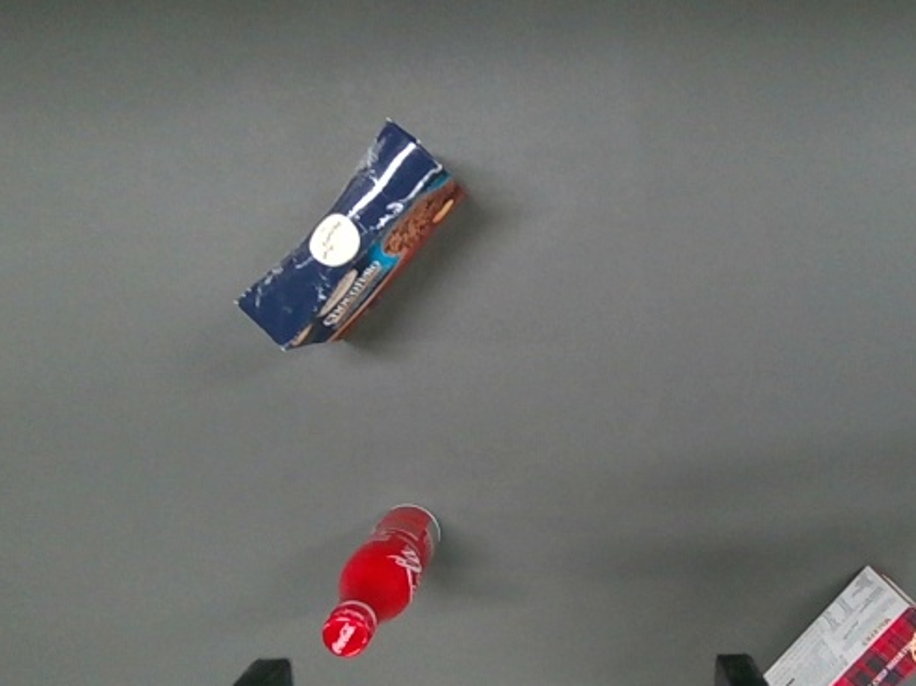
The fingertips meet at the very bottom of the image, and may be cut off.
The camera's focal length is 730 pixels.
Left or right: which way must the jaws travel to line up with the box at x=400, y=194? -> For alignment with the box at x=400, y=194, the direction of travel is left.
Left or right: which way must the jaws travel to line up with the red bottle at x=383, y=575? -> For alignment with the red bottle at x=383, y=575, the direction of travel is left.
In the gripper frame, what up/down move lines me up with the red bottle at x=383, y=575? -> For the arm to point straight at the red bottle at x=383, y=575, its up/down shift in the gripper's own frame is 8.9 centimeters down.
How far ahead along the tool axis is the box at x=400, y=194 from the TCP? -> For the fingertips to be even with the box at x=400, y=194, the arm must advance 27.9 centimeters.
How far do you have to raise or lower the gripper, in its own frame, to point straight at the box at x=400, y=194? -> The up/down move of the end effector in its own frame that lines it up with the box at x=400, y=194 is 14.2 centimeters up.
